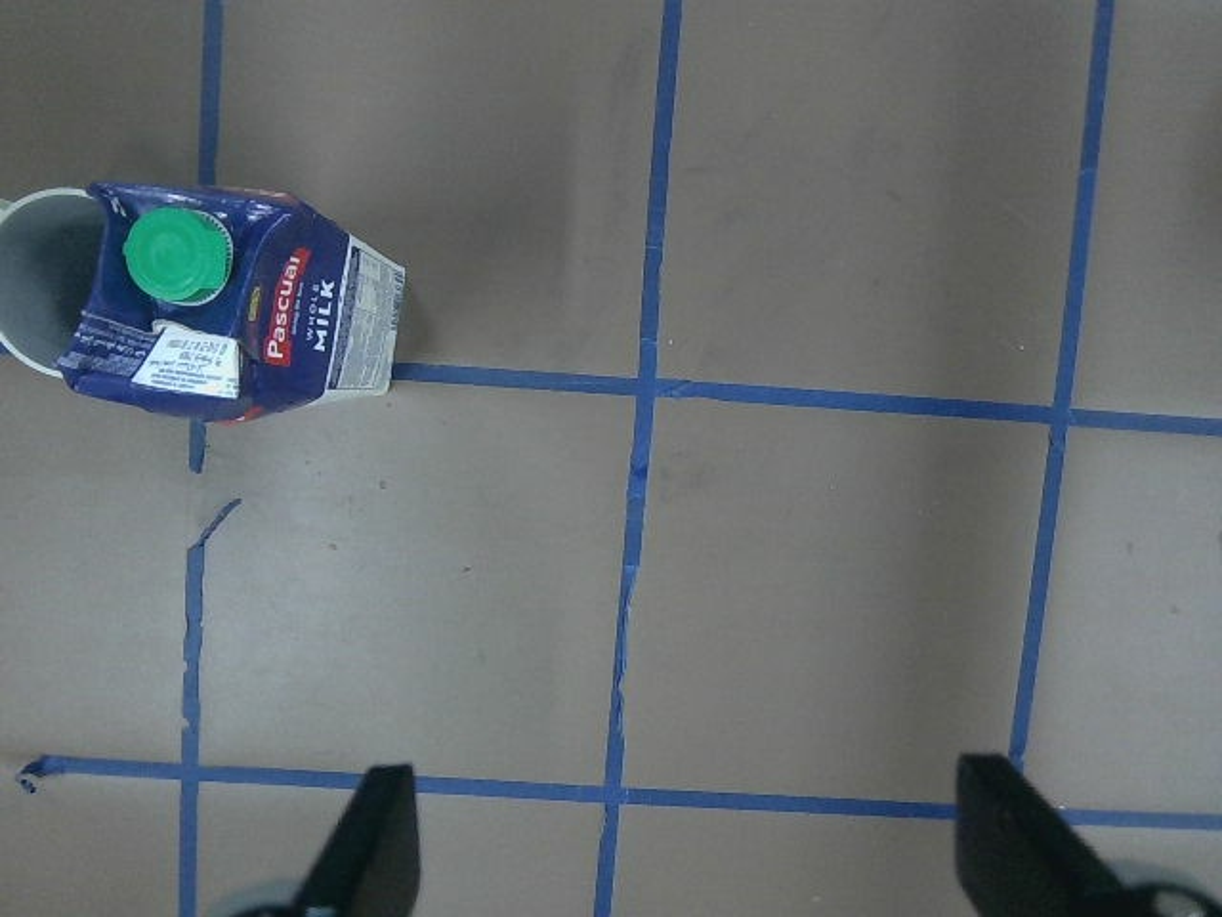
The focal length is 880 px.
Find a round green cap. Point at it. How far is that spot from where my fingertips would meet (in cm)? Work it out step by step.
Where the fingertips would meet: at (682, 784), depth ≈ 16.0 cm
Round green cap: at (176, 256), depth ≈ 29.2 cm
Ahead = object depth - fingertip depth = 29.2 - 16.0 = 13.2 cm
Right of the fingertips ≈ -15.8 cm
Down from the fingertips ≈ -12.5 cm
Straight-line distance = √(ahead² + right² + down²) = √(13.2² + (-15.8)² + (-12.5)²) = 24.1 cm
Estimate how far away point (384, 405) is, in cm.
49.5
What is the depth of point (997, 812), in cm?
12.9
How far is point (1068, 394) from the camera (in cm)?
50.7
